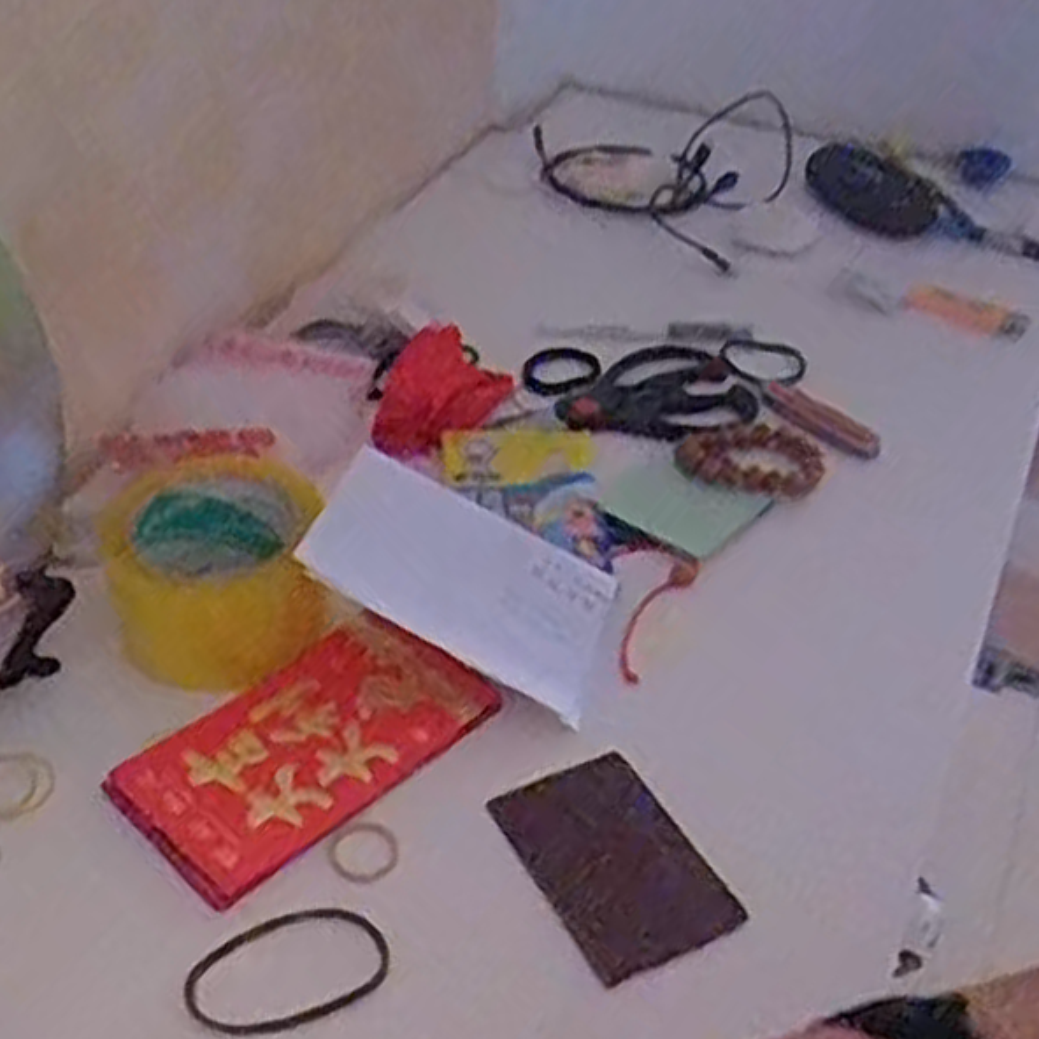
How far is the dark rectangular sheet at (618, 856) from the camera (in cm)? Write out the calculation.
Opposite edges: (554, 772), (679, 958)
Real span: about 9.5 cm
Span in pixels = sqrt((679 - 554)^2 + (958 - 772)^2) = 224 px
Focal length: about 1300 px
Distance from the camera = focal length * real span / span in pixels = 1300 * 9.5 / 224 = 55.1 cm
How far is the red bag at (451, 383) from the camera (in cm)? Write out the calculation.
Opposite edges: (469, 347), (378, 450)
Real span: about 8.2 cm
Span in pixels = sqrt((469 - 378)^2 + (450 - 347)^2) = 137 px
Distance from the camera = focal length * real span / span in pixels = 1300 * 8.2 / 137 = 77.8 cm
